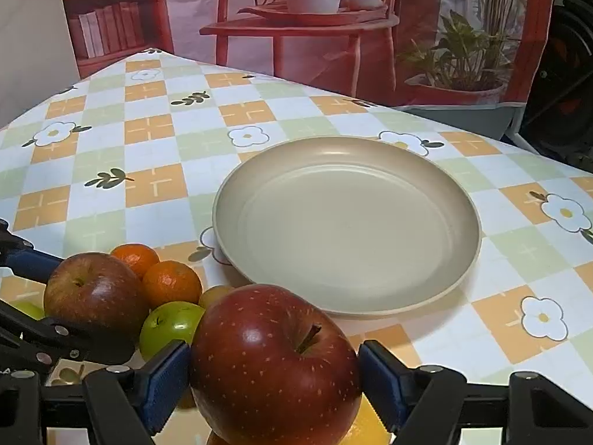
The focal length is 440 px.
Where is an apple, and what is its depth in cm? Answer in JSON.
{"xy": [276, 387], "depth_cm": 11.5}
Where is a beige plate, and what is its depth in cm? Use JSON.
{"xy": [360, 226], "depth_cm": 32.6}
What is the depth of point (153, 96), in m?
0.519
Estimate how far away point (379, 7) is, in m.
0.874
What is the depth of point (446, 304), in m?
0.276
